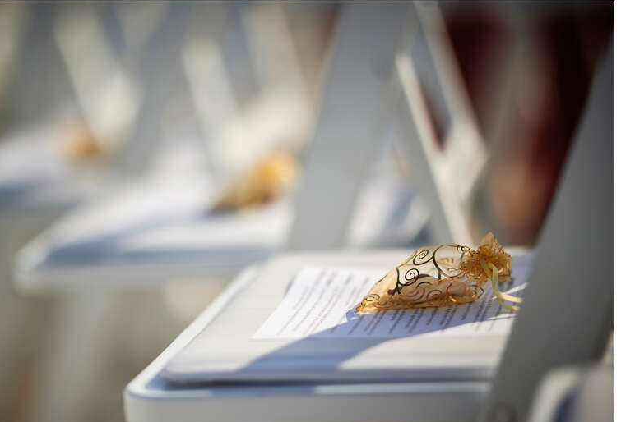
1. Now find how far the spot at pixel (551,289) is from the yellow ribbon at (497,291).
A: 2.1 centimetres
B: 4.3 centimetres
C: 8.9 centimetres
C: 8.9 centimetres
2. distance from camera to the yellow ribbon?
A: 100.9 centimetres
B: 30.3 centimetres
C: 16.6 centimetres
D: 55.3 centimetres
A: 100.9 centimetres
3. Report the depth value at the spot at pixel (551,289).
A: 92.4 centimetres
B: 42.1 centimetres
C: 62.4 centimetres
A: 92.4 centimetres
